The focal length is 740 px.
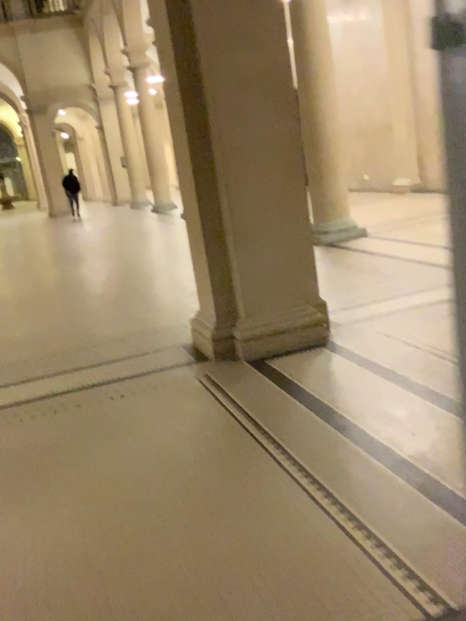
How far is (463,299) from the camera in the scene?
79 centimetres

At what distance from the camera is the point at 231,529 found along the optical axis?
10.3ft

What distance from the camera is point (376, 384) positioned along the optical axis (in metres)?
4.67

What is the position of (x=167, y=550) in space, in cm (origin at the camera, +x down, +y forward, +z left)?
(100, 304, 27)

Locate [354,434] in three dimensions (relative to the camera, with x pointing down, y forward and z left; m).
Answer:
(0.66, 3.96, -0.65)

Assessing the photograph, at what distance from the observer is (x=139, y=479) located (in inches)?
150

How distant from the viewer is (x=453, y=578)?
258 centimetres

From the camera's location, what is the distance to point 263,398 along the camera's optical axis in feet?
15.7

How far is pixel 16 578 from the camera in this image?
2992 millimetres

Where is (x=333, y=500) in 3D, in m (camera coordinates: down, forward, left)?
(0.84, 3.25, -0.44)

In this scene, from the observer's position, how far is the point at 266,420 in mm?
4382

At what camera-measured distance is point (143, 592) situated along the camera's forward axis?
2.76 m
